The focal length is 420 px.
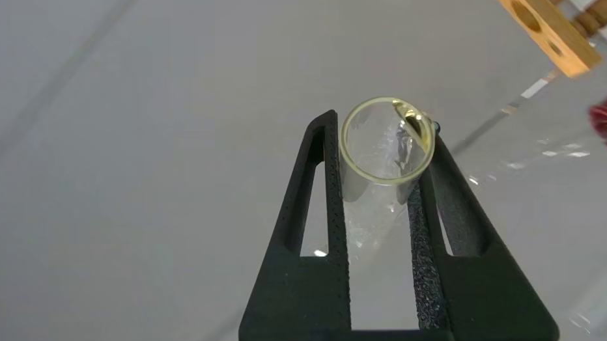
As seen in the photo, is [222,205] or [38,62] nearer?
[222,205]

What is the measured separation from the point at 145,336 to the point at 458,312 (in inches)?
22.50

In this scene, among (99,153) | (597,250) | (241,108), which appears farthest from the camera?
(99,153)

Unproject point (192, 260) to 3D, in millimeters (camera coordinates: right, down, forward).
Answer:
(-133, 108, 529)

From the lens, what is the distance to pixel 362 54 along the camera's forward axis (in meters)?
0.442

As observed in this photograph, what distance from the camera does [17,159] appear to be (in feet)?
1.920

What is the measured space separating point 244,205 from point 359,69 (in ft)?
0.677

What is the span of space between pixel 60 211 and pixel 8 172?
9.5 centimetres

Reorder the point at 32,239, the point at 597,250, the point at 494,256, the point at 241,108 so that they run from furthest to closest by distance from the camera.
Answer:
the point at 32,239
the point at 241,108
the point at 597,250
the point at 494,256

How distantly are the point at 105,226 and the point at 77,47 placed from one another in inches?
9.02

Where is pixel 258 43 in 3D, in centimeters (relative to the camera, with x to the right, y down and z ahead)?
(-5.1, -14.5, 47.5)

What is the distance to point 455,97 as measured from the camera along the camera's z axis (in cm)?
41.8

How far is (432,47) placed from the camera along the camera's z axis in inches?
16.48

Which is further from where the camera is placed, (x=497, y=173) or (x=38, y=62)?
(x=38, y=62)

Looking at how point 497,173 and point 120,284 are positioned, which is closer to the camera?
point 497,173

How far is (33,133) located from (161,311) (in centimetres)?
28.7

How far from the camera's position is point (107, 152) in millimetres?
546

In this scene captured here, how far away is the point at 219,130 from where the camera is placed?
1.643 ft

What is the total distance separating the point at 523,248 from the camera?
1.368 ft

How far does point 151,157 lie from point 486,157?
15.32 inches

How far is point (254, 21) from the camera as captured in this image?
1.551 ft

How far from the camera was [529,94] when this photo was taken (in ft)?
1.296

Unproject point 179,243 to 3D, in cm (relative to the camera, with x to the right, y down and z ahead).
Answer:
(-14.9, 8.8, 53.1)
